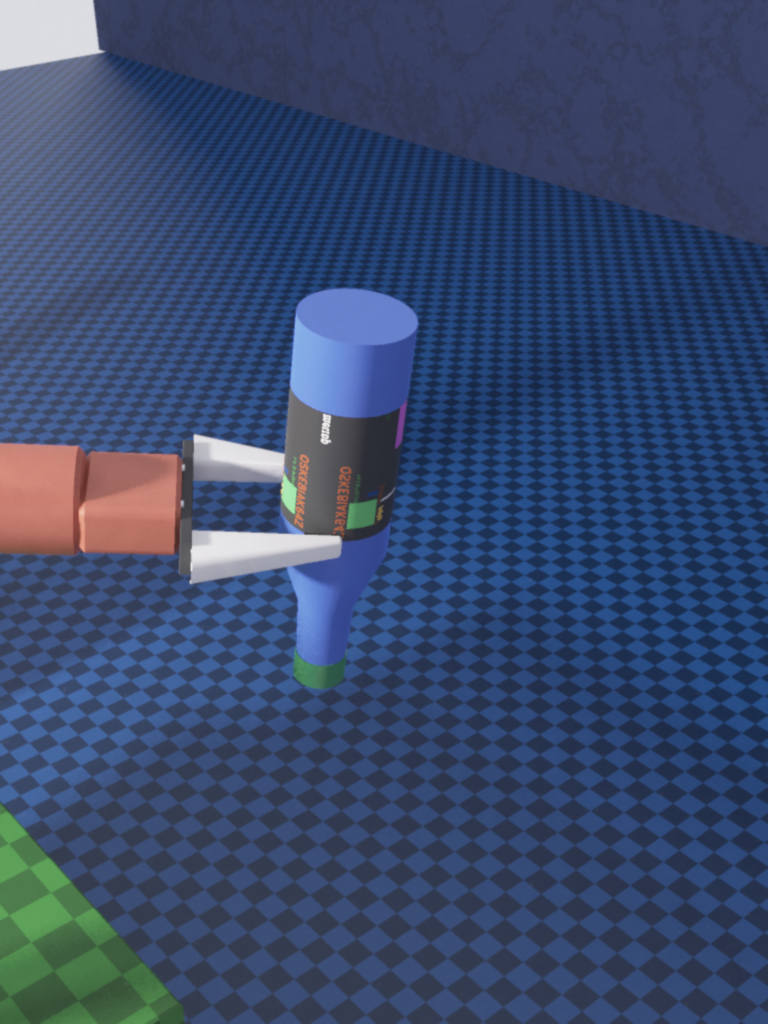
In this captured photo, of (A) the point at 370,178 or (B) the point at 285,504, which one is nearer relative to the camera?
(B) the point at 285,504

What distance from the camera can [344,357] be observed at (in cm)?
66.6

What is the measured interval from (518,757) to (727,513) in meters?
0.816

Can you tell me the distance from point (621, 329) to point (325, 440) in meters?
2.768

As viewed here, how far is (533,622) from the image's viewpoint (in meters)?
2.313

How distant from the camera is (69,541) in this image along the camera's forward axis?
712mm

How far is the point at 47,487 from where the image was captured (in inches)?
27.66

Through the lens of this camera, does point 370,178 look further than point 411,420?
Yes

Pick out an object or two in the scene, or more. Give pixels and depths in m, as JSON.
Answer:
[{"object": "bottle", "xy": [342, 458], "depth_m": 0.698}]

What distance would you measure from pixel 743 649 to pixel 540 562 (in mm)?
401

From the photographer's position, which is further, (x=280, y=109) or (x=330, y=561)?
(x=280, y=109)

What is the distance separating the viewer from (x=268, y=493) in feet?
8.873

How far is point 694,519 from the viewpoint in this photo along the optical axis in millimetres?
2590

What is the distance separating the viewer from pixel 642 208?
13.562ft

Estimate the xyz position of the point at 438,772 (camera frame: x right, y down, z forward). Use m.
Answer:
(0.078, 0.371, 1.995)

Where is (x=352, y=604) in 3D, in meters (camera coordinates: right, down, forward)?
(-0.017, 0.051, 0.773)

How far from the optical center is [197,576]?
2.272 feet

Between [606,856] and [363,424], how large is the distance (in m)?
1.296
